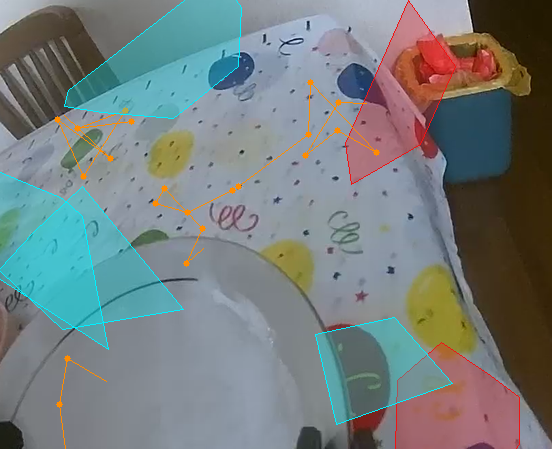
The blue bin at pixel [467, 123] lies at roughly 1052 millimeters from the camera.
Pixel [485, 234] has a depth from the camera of 1068 millimeters.
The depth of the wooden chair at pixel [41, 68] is 1110 millimeters.
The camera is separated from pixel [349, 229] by 240 millimeters.
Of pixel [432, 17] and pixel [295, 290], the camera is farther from pixel [432, 17].
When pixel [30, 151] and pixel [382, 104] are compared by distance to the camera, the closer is pixel [382, 104].
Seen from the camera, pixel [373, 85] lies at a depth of 318 millimeters.
